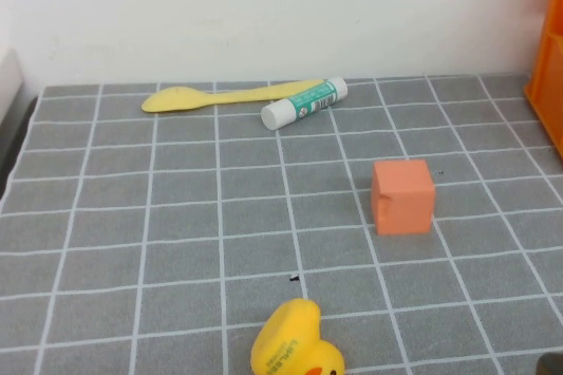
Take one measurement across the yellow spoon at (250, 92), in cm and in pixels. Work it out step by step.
Physical size: about 14.6 cm
Opposite edges: (144, 101), (311, 87)
Size in pixels = sqrt((311 - 144)^2 + (101 - 87)^2) = 168 px
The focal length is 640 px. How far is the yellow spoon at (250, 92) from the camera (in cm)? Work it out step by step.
Distance from the camera = focal length * physical size / size in pixels = 640 * 14.6 / 168 = 55.6 cm
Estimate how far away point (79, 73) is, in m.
0.579
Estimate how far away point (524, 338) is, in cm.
37.1
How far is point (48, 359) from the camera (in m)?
0.353
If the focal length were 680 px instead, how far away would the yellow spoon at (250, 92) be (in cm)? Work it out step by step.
Distance from the camera = focal length * physical size / size in pixels = 680 * 14.6 / 168 = 59.1 cm
